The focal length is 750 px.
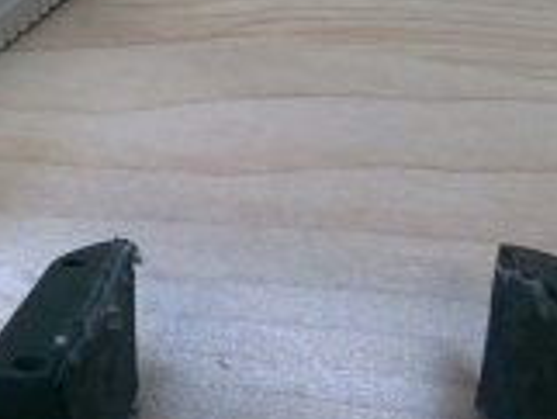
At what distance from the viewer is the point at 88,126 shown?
131 millimetres

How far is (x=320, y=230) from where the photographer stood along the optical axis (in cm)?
12.2

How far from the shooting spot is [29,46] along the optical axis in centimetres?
14.2

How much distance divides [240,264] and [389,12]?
64 millimetres

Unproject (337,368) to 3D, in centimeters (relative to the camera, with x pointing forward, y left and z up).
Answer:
(10.8, -0.8, -2.3)

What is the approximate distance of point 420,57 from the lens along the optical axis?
0.475 ft

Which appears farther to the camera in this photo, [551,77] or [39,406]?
[551,77]

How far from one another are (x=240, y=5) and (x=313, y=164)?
41mm

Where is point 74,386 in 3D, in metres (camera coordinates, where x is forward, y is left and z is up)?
(0.068, 0.019, -0.016)

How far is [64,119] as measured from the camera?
5.20 inches

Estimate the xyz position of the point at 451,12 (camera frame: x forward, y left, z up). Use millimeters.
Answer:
(152, -34, 38)

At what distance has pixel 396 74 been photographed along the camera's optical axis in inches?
5.59

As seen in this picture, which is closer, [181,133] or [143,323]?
[143,323]

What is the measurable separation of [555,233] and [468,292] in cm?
1.9

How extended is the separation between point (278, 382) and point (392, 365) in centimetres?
1.7

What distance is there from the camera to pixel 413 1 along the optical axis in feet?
0.50

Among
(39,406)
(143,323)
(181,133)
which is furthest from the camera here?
(181,133)

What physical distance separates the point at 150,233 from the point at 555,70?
0.268 ft

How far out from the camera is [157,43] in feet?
0.47

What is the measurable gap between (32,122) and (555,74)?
0.10m

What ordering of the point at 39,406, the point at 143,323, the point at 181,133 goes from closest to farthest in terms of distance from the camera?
the point at 39,406 → the point at 143,323 → the point at 181,133

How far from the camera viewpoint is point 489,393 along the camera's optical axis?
10.2 centimetres

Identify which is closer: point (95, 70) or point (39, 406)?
point (39, 406)
